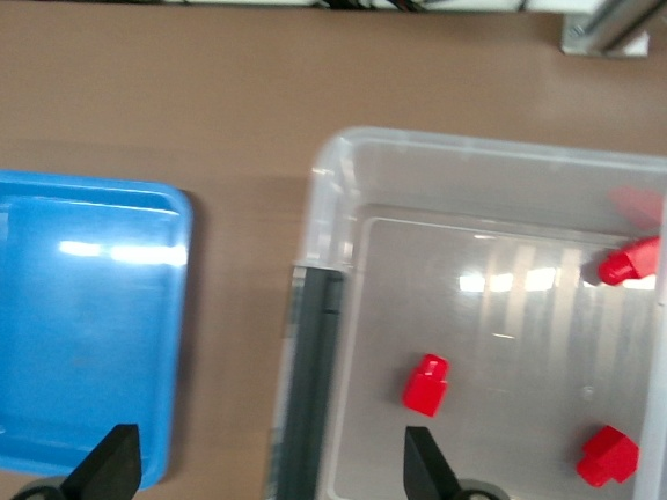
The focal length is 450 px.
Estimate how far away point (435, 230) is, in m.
0.472
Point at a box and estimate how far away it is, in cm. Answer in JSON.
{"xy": [331, 184], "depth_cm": 31.9}
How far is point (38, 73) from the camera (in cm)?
52.0
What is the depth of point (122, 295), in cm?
50.9
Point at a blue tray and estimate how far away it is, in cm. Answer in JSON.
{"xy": [65, 313], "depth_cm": 51.6}
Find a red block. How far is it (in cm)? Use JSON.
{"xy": [427, 384], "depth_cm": 43.9}
